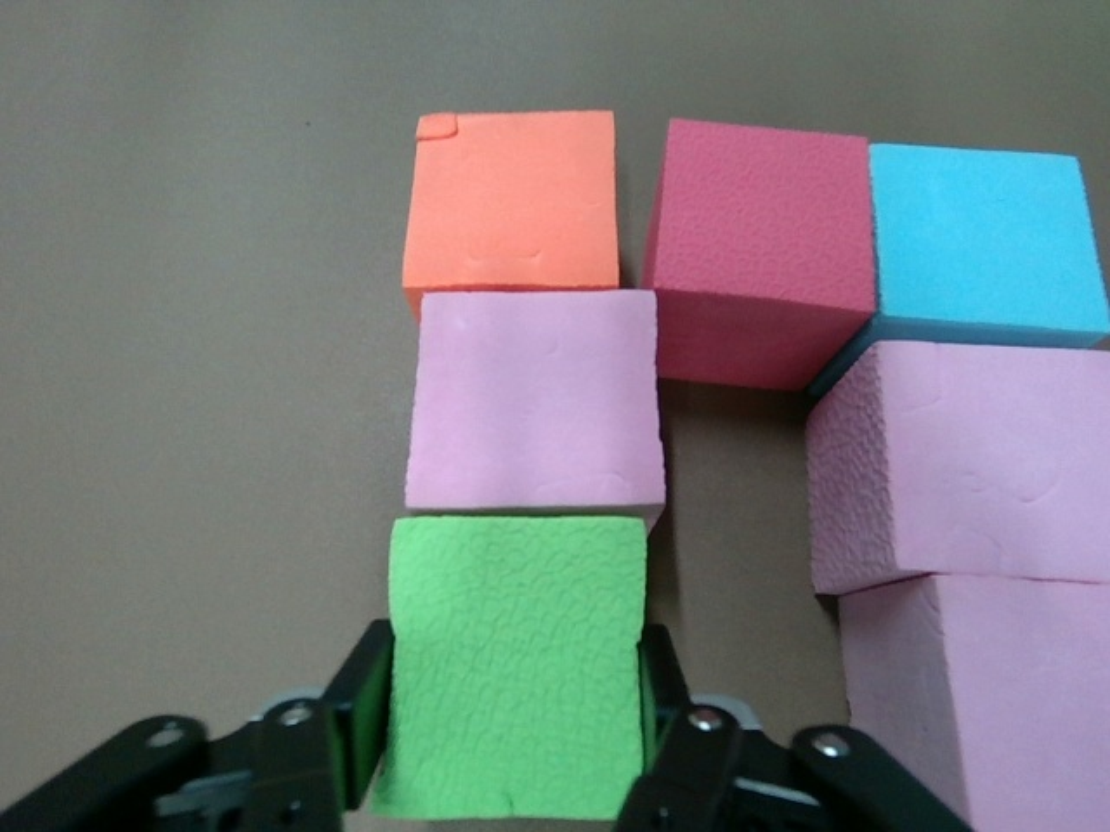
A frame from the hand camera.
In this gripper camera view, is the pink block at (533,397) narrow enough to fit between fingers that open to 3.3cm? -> No
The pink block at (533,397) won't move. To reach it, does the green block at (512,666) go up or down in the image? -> up
